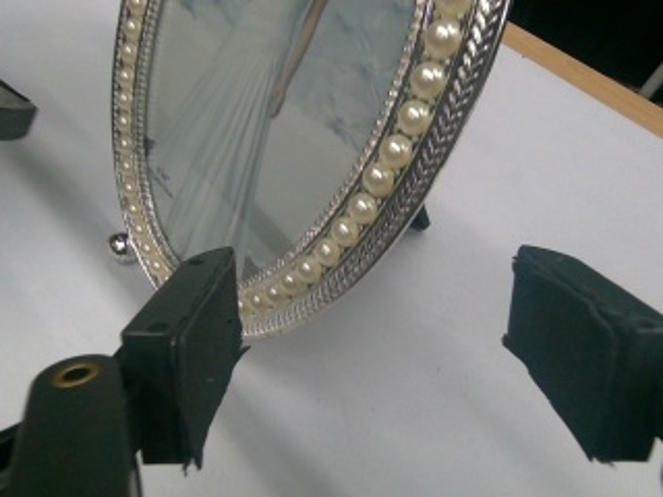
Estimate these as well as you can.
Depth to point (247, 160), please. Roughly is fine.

around 5 inches

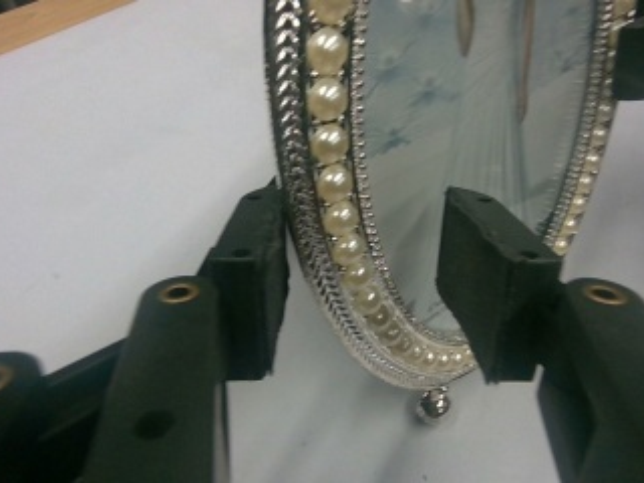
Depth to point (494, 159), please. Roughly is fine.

around 5 inches

